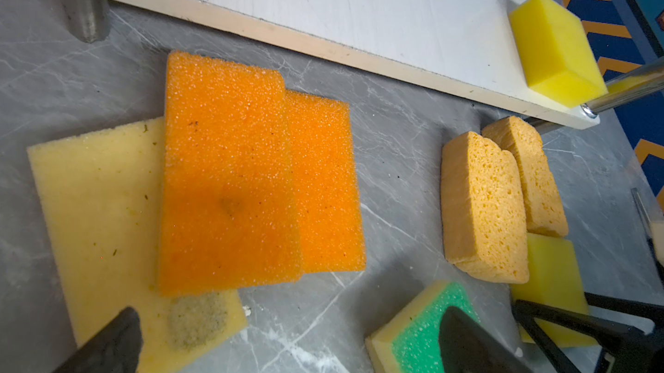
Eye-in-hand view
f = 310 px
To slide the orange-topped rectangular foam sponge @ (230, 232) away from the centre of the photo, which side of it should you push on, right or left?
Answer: Right.
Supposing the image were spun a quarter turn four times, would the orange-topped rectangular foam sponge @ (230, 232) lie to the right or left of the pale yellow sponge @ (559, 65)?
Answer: Left.
